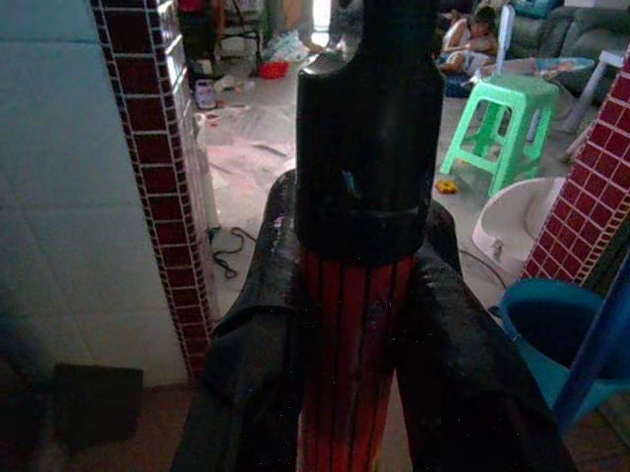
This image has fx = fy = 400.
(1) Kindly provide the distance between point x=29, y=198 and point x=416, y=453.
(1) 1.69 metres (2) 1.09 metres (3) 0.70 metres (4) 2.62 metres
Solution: 3
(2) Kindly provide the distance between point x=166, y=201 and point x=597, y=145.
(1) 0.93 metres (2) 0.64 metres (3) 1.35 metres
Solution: 1
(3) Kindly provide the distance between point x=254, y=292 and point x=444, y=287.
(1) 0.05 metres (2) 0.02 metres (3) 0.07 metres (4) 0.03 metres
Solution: 4
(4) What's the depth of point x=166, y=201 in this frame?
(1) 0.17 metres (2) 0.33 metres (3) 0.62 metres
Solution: 3
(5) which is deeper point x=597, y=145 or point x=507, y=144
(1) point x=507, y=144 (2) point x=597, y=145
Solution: 1
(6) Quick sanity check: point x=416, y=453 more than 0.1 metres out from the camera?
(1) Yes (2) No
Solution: 2
